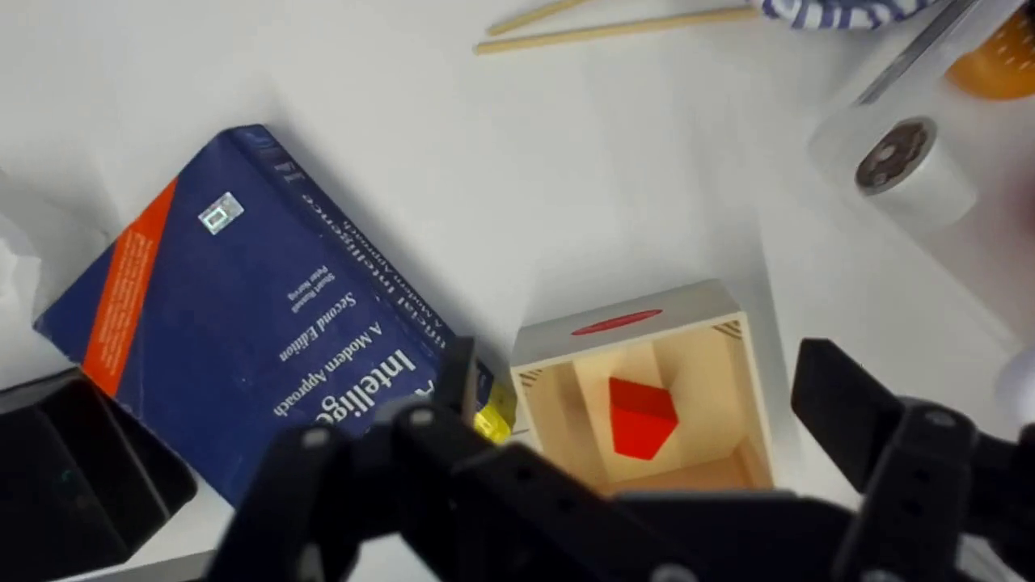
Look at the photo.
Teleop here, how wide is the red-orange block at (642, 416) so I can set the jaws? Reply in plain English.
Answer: Edge to edge, the red-orange block at (642, 416) spans 42 mm.
